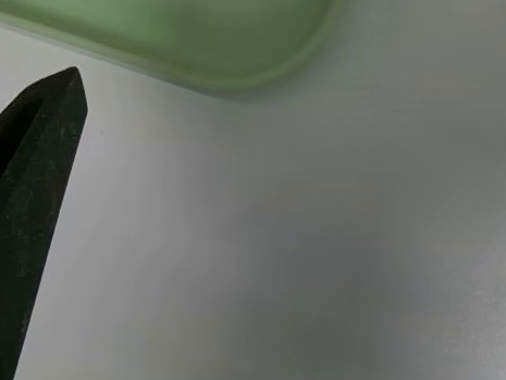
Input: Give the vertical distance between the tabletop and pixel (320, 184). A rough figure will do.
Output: Approximately 0 cm
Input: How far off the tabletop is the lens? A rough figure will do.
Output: Approximately 21 cm
